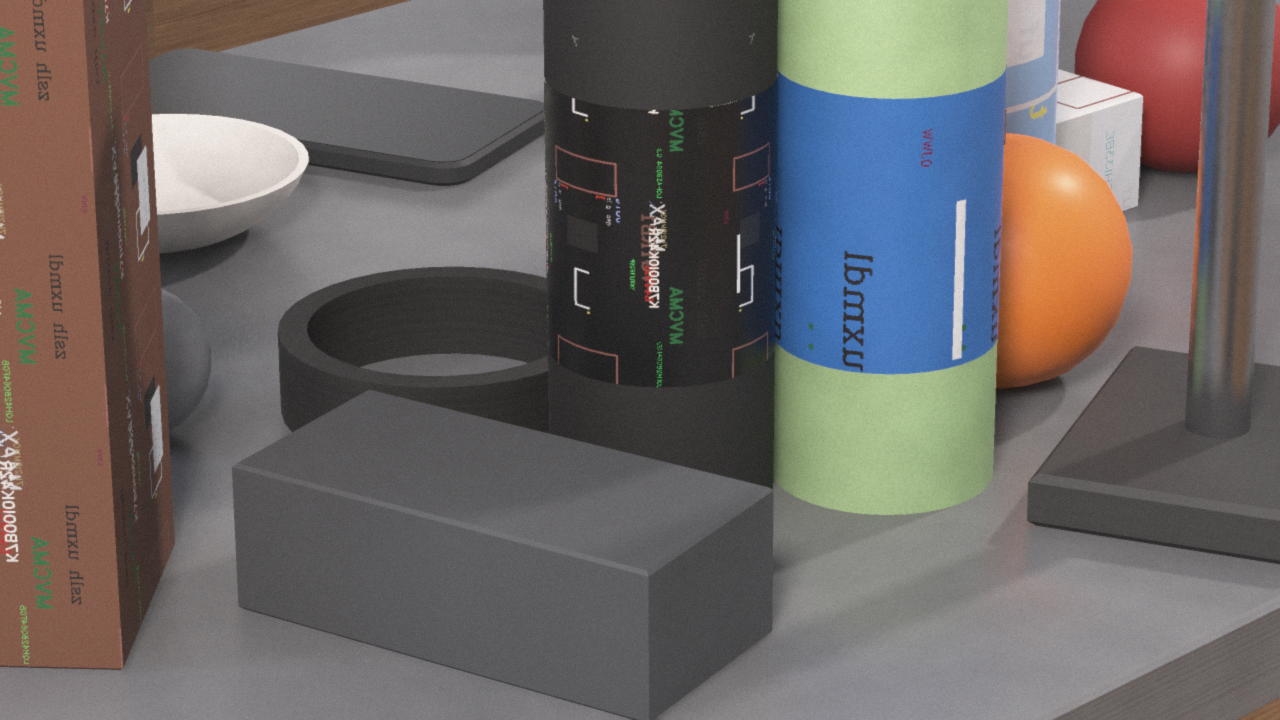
**please estimate depth for the phone located at column 352, row 114
Answer in millimetres.**
1305 millimetres

**Is it the spot at column 861, row 248 or the spot at column 536, row 259 that's farther from the camera?**
The spot at column 536, row 259

**Depth to the block located at column 506, row 552, please. Answer in millimetres.**
915 millimetres

